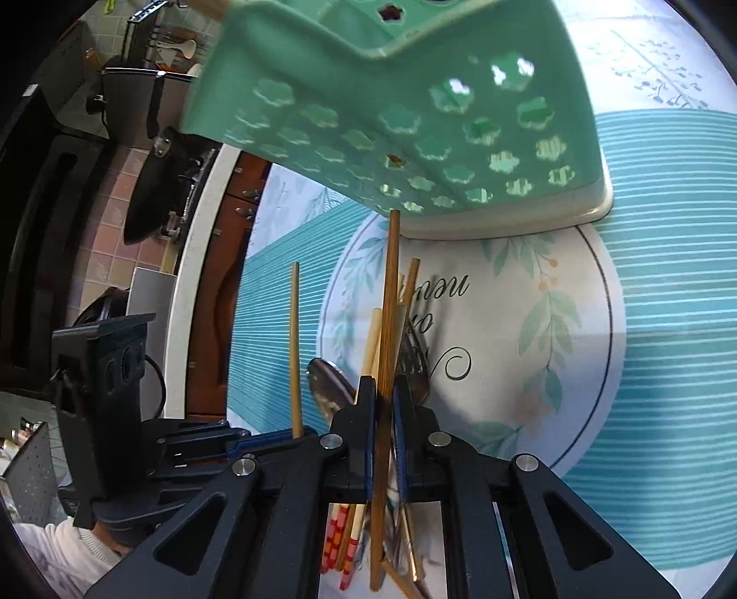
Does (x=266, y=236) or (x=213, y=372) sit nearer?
(x=266, y=236)

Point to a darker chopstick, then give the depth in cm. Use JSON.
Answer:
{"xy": [389, 323], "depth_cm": 12.0}

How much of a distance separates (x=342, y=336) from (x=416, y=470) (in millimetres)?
137

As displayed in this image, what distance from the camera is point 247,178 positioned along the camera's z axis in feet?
1.684

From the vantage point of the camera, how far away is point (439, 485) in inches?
2.57

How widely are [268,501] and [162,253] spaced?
127.3 cm

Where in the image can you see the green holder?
[414,116]

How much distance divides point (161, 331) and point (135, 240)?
402 mm

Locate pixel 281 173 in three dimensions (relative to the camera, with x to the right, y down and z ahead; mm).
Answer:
(-154, -235, 399)

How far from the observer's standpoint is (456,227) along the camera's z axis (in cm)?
13.6

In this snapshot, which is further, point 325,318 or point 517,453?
point 325,318

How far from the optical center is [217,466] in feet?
0.382

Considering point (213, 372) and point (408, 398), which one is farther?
point (213, 372)

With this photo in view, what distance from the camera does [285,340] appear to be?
0.272 meters

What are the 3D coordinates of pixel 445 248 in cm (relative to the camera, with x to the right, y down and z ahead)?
(3.6, -3.8, 14.8)

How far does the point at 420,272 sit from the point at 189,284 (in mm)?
482

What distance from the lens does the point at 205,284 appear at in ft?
1.578

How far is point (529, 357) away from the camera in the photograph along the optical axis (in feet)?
0.353

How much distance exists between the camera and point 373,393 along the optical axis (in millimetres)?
109
